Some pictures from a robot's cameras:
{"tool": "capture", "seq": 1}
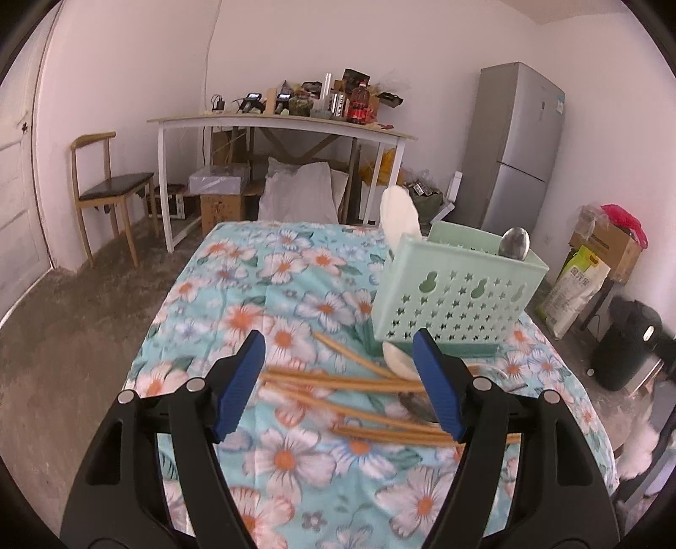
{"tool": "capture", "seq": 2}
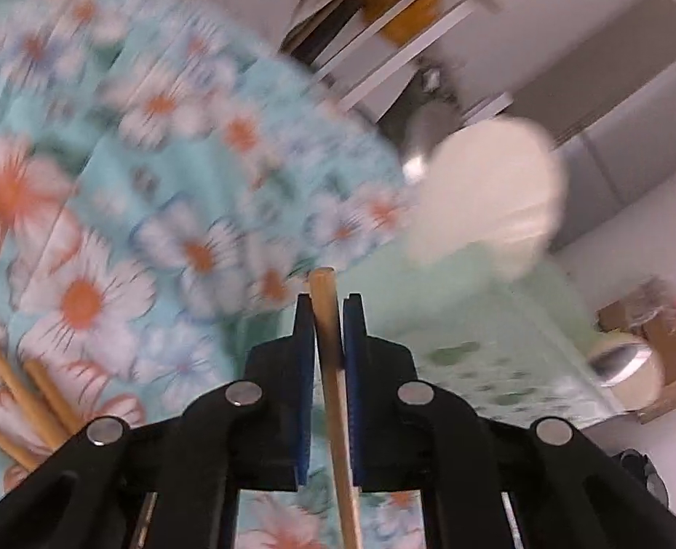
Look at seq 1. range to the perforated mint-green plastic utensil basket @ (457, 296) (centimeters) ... 23.6
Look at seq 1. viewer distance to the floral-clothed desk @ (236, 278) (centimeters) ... 32.5
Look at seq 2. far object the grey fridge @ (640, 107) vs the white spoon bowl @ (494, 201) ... grey fridge
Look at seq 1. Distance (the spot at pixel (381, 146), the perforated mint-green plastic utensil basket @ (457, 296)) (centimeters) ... 141.7
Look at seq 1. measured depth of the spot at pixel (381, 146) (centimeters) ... 142.5
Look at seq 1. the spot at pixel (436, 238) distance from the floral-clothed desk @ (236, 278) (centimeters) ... 25.2
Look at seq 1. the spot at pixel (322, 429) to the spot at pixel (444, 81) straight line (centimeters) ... 254.5
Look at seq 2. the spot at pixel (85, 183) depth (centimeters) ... 17.4
